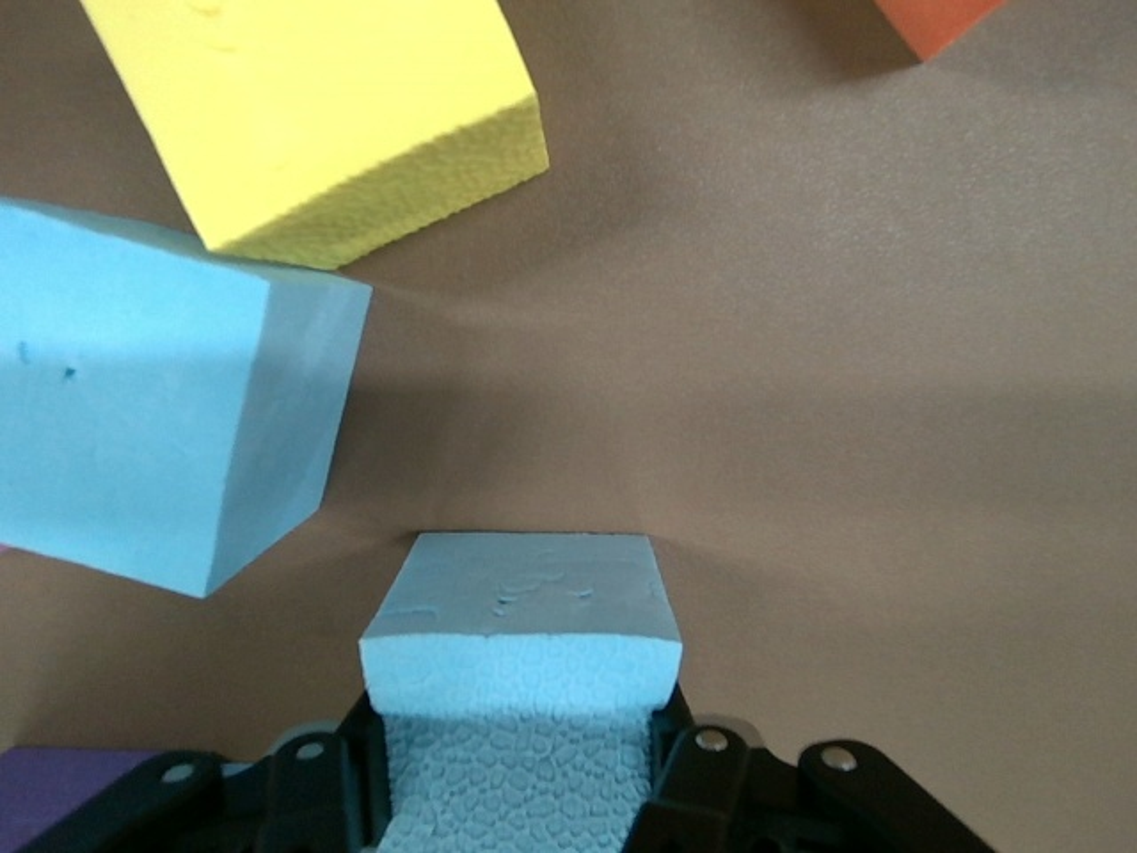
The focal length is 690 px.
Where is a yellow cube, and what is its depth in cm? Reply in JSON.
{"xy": [311, 100], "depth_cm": 10.7}
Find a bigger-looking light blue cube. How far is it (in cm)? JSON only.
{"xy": [162, 429], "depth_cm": 11.8}
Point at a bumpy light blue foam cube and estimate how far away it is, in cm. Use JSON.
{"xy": [523, 621], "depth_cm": 12.9}
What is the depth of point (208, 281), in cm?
11.4
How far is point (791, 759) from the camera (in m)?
0.19
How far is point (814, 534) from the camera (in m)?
0.18
